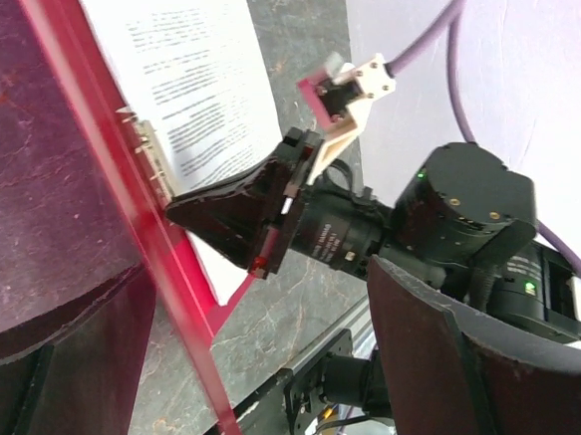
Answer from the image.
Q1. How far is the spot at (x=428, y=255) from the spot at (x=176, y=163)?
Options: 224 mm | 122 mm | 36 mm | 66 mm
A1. 224 mm

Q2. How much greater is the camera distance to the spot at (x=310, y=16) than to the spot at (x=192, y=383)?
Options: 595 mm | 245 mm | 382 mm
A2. 245 mm

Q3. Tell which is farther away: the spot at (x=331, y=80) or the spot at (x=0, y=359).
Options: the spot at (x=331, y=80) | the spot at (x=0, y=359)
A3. the spot at (x=331, y=80)

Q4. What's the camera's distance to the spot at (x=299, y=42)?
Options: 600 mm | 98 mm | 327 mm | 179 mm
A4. 600 mm

